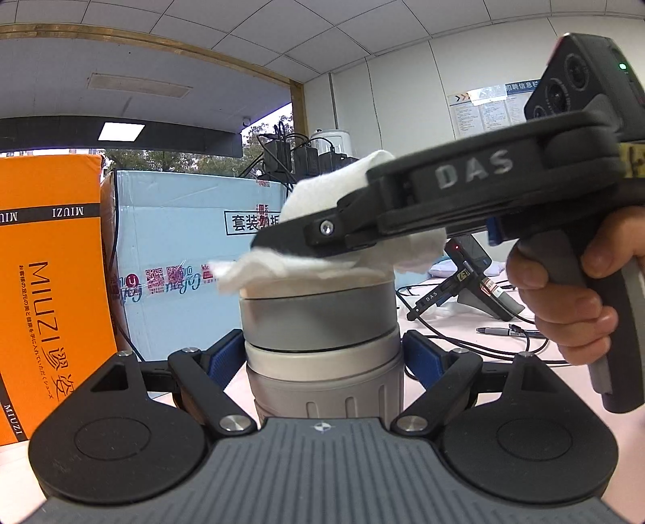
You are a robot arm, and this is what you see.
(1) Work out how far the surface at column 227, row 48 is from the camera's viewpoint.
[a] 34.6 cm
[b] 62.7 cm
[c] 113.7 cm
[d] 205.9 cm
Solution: [d] 205.9 cm
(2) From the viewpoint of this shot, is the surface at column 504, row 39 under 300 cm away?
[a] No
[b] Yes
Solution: [b] Yes
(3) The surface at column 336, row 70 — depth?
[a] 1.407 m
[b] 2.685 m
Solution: [b] 2.685 m
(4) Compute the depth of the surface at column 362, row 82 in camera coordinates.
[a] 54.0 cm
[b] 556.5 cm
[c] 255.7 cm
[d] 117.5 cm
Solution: [c] 255.7 cm
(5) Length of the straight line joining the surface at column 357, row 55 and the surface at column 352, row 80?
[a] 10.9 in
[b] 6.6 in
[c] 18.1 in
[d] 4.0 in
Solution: [a] 10.9 in
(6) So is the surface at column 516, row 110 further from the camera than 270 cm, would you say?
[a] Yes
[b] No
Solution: [b] No
